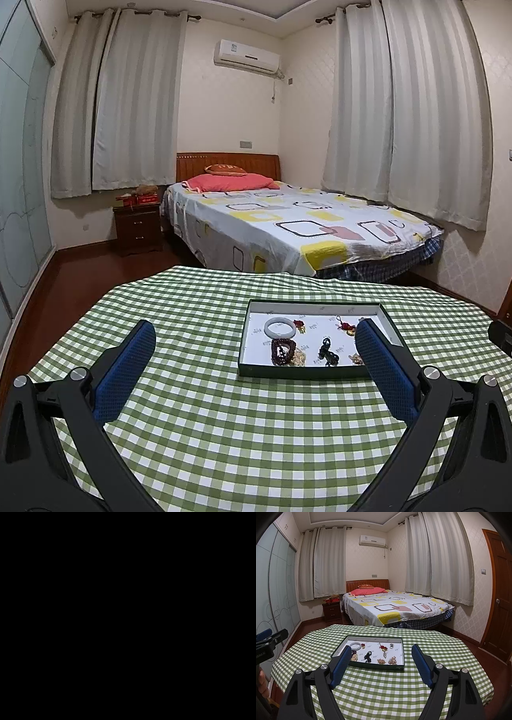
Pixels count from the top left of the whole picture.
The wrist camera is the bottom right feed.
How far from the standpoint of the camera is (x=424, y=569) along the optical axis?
5.401ft

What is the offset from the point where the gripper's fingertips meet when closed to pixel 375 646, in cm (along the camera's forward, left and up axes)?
(39.6, 3.1, -10.0)

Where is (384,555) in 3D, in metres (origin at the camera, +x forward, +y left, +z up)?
(2.689, -0.113, 2.180)

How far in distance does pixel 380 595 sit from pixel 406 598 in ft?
2.195

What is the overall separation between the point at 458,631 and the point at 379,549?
3.128 m

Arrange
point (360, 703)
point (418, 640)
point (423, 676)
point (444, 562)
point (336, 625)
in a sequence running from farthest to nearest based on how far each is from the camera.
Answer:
point (444, 562) → point (336, 625) → point (418, 640) → point (360, 703) → point (423, 676)

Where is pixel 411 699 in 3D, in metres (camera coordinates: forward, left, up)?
(0.232, -0.100, -0.254)

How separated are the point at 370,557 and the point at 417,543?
1.528 metres

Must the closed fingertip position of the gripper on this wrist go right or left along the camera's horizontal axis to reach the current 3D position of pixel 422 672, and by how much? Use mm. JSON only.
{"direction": "right", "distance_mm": 40}

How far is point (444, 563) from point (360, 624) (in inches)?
68.20

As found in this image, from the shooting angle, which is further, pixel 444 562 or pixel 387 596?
pixel 387 596

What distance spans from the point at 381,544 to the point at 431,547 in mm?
1733

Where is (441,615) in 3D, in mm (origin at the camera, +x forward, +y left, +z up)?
(1215, -863, 95)

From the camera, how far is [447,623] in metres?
1.560

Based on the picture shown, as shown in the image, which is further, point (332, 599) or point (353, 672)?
point (332, 599)

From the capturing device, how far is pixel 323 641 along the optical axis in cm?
56.6

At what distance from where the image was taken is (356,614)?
1.356 metres

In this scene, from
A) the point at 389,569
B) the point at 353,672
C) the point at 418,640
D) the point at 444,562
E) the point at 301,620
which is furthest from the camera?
the point at 389,569

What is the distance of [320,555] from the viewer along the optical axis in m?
1.737

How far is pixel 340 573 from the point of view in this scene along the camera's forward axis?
7.297 ft

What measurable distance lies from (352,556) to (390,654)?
2.862 metres

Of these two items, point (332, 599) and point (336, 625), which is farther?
point (332, 599)

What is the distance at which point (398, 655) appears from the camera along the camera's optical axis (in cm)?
44.9

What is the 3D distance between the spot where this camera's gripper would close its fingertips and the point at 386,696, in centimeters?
24.6

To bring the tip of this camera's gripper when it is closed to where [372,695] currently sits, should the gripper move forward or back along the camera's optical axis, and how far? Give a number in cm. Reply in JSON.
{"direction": "forward", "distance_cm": 13.2}

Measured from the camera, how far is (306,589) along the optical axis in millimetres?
1891

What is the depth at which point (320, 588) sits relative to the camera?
208.4 cm
